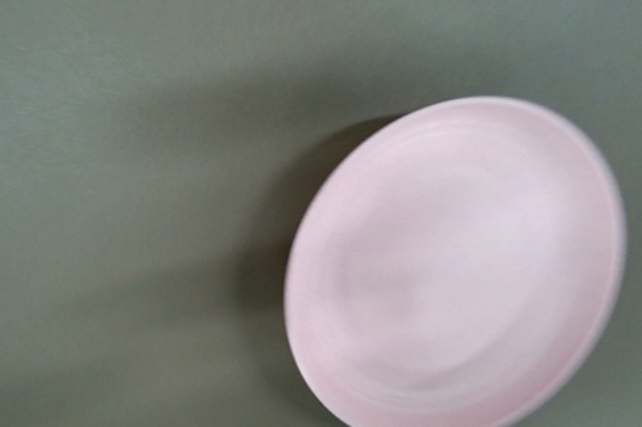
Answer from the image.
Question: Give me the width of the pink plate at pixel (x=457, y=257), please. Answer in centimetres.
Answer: about 19.8 cm

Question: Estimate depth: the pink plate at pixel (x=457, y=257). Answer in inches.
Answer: about 11.9 in

